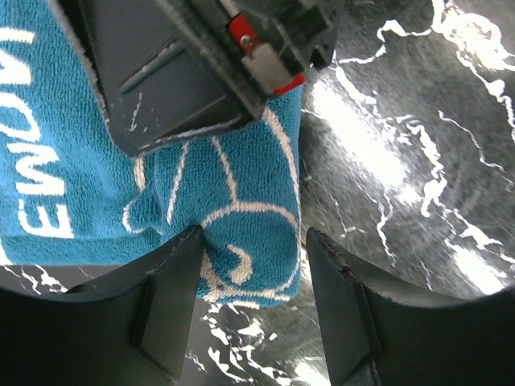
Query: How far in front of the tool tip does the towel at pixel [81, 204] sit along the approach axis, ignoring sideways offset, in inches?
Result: Around 0.6in to go.
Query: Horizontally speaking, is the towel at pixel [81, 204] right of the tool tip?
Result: no
